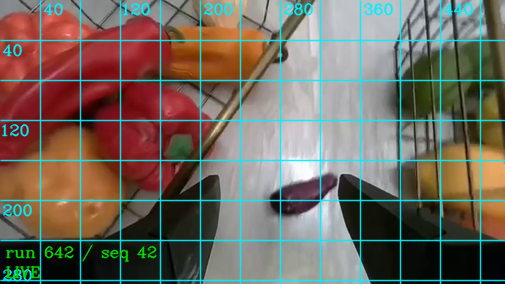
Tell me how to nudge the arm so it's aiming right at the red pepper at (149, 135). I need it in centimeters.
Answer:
left 7.7 centimetres; up 0.3 centimetres
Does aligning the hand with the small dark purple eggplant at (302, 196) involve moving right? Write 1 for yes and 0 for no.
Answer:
1
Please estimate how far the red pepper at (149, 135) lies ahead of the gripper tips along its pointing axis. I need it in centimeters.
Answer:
5.9 centimetres
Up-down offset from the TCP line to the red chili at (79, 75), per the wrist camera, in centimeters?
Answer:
up 4.0 centimetres
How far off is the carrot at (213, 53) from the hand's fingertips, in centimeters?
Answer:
13.8 centimetres
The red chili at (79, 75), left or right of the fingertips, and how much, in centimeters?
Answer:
left 11.7 centimetres
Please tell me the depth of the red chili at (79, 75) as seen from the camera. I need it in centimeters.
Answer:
15.4 centimetres
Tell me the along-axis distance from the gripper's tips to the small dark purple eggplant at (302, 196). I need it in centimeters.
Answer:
7.3 centimetres
